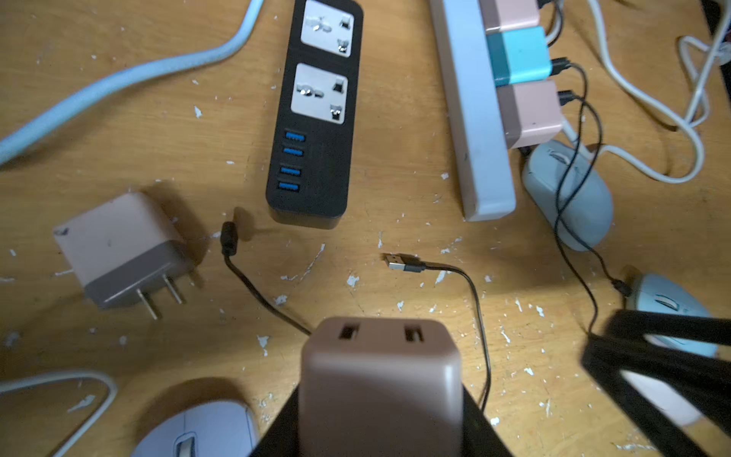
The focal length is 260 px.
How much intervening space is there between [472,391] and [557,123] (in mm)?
200

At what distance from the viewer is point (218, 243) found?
16.3 centimetres

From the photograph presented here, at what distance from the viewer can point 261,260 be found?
0.169 meters

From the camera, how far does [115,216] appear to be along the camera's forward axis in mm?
130

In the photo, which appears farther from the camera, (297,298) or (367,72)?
(367,72)

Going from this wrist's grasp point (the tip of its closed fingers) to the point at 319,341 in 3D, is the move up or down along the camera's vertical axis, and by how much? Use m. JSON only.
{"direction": "up", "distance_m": 0.024}

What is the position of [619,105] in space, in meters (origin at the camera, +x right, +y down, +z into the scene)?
(0.307, -0.149, 0.322)

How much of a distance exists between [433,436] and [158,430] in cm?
14.9

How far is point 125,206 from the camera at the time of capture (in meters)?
0.132

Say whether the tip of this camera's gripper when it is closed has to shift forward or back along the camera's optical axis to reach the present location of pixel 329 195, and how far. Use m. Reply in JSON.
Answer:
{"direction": "forward", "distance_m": 0.064}

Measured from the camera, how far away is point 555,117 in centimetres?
18.9

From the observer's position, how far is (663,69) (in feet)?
1.213

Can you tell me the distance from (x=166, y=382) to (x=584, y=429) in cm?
32.6

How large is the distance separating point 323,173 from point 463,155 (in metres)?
0.116

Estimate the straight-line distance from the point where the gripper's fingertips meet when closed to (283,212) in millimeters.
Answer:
100

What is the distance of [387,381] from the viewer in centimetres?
6.2

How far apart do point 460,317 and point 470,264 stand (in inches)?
1.63

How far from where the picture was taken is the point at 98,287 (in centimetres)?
12.3

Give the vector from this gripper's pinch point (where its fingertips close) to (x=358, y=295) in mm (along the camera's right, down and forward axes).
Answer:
(-11, -7, 90)

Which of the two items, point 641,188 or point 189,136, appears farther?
point 641,188

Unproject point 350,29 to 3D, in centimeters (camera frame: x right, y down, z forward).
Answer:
(-1.7, -13.4, 18.1)

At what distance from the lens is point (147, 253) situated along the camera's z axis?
132mm

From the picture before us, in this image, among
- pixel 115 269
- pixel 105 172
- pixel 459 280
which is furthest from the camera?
pixel 459 280

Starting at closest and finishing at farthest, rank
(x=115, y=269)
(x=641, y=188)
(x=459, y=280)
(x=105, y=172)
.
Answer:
(x=115, y=269) → (x=105, y=172) → (x=459, y=280) → (x=641, y=188)

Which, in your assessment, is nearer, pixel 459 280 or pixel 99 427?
pixel 99 427

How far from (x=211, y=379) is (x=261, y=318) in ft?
0.133

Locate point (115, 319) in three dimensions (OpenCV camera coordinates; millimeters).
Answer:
(-144, 46, 142)
